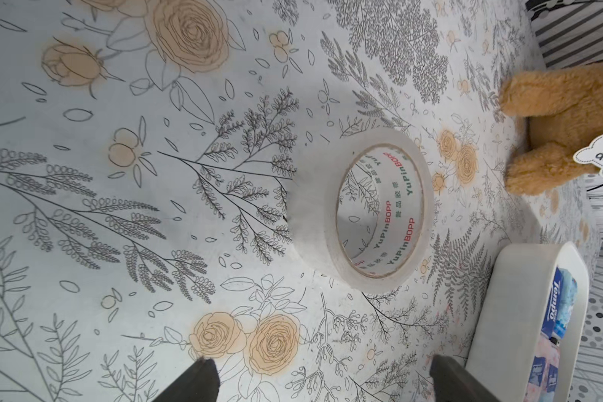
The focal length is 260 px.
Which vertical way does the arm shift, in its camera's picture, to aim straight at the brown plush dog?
Up
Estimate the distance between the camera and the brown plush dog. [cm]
28.3 centimeters
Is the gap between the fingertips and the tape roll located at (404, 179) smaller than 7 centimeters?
No
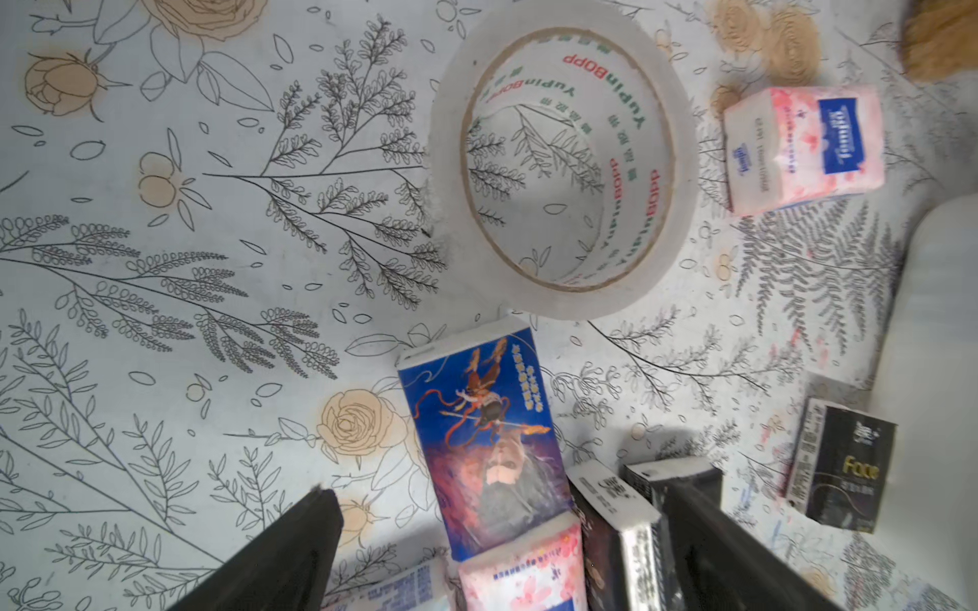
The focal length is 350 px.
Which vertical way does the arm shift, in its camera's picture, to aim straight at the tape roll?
Up
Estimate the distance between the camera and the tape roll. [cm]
15.9 centimeters
